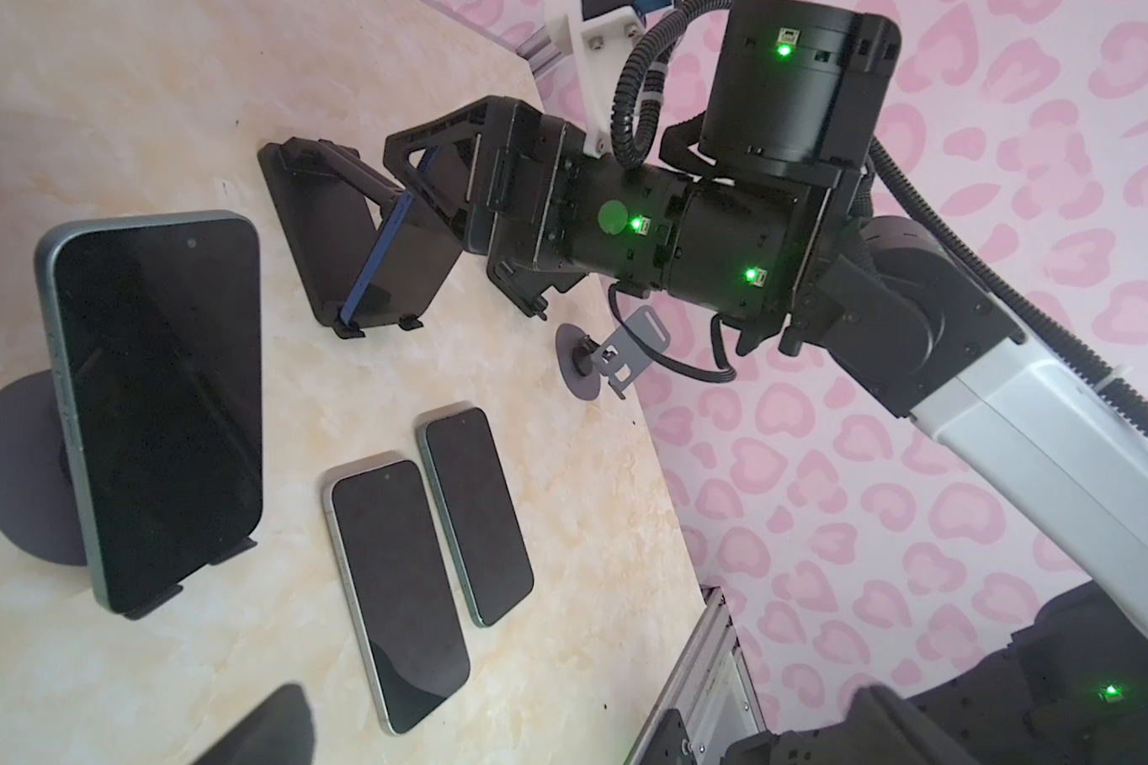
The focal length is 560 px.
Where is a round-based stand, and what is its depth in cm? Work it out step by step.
Location: (13, 442)
Edge pixels: (4, 388), (36, 556)
Size in the image = √((36 - 4)² + (556 - 388)²) = 171 px
True size ≈ 6.6 cm
Distance from the camera = focal length × true size / size in the image = 560 × 6.6 / 171 = 21.6 cm
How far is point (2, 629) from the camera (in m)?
0.21
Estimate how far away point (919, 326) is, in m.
0.22
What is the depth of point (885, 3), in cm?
59.2
